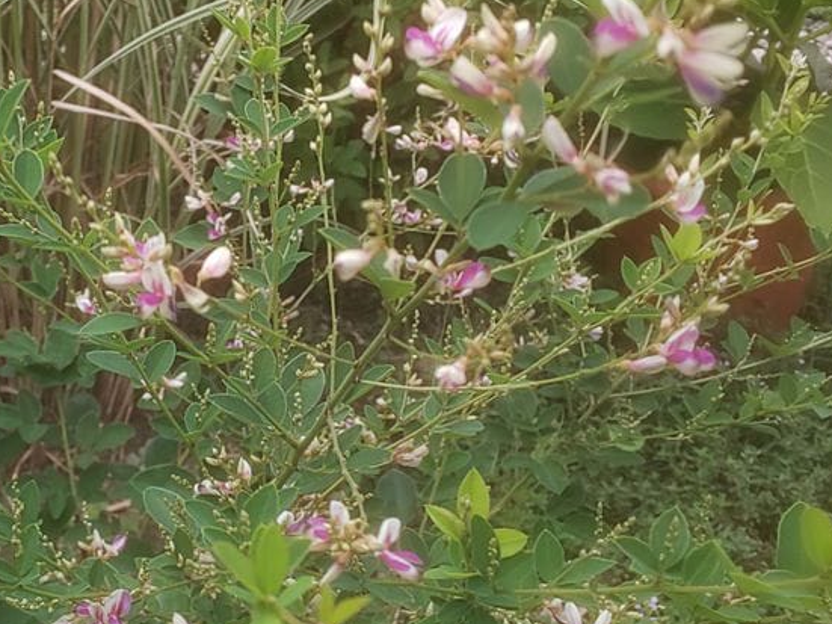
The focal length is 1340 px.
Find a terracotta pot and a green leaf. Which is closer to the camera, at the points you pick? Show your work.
Terracotta pot: at (766, 262), depth ≈ 135.9 cm
Green leaf: at (828, 165), depth ≈ 119.6 cm
Depths: 119.6 < 135.9
Closer: green leaf
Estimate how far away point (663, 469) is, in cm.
125.2
